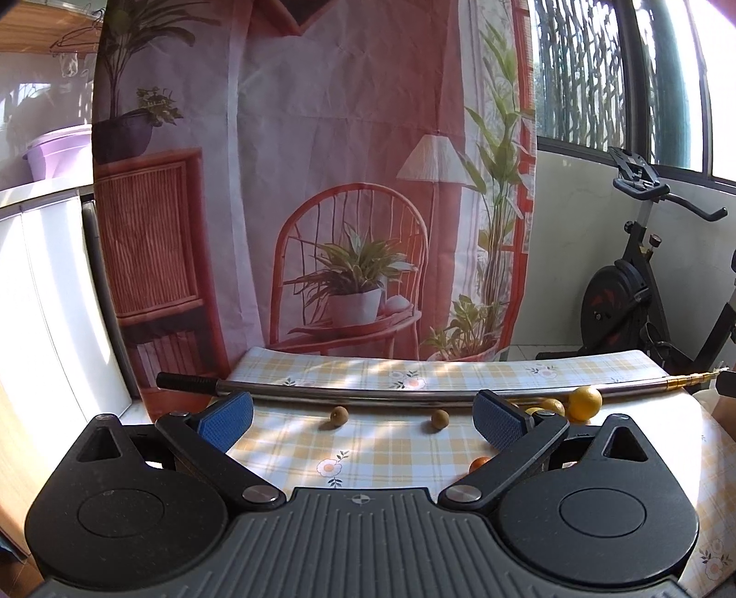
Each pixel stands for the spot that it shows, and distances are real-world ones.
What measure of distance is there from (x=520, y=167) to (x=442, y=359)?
68.6cm

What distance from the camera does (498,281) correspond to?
1.08 meters

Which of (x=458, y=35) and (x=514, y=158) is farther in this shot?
(x=514, y=158)

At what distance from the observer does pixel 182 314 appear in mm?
609

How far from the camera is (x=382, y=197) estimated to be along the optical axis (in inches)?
29.57

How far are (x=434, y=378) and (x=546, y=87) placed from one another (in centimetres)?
162.0

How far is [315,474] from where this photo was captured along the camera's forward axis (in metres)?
0.39

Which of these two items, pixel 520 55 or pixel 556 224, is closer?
pixel 520 55

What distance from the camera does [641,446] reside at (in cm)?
6.3

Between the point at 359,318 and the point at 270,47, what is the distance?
644 mm

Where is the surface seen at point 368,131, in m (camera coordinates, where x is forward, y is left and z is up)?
(0.674, -0.016, 0.389)

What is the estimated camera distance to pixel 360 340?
0.86 meters

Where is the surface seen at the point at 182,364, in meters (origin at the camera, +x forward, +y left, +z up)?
(0.639, 0.370, -0.110)

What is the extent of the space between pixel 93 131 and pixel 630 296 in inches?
66.78

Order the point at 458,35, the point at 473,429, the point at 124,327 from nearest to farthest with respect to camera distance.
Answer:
1. the point at 473,429
2. the point at 124,327
3. the point at 458,35

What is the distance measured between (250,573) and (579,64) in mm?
2083

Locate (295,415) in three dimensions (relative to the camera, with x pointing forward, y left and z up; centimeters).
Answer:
(49.9, 9.9, -15.8)

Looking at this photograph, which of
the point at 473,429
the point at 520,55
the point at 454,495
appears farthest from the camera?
the point at 520,55

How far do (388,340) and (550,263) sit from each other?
106.2cm

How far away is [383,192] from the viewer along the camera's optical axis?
0.75m

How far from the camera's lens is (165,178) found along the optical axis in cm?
50.3

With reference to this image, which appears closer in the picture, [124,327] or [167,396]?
[124,327]

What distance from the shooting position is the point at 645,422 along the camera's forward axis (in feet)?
1.37
